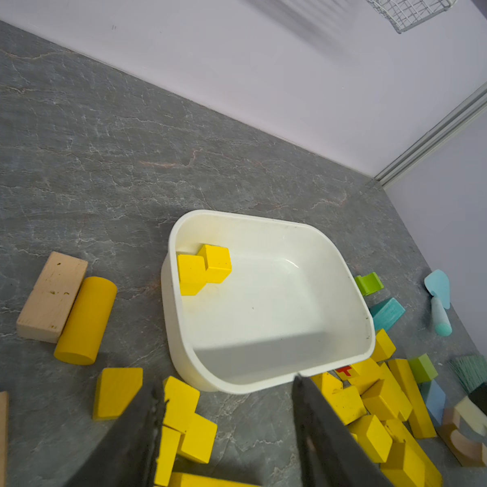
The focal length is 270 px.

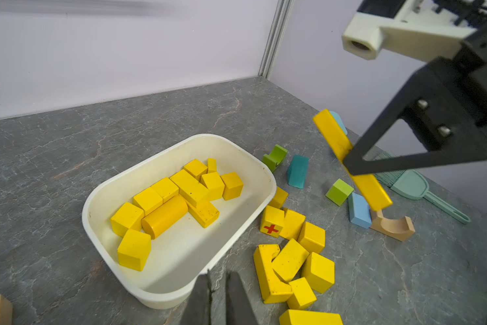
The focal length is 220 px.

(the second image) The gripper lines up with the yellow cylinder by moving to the left.
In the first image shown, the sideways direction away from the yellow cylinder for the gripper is right.
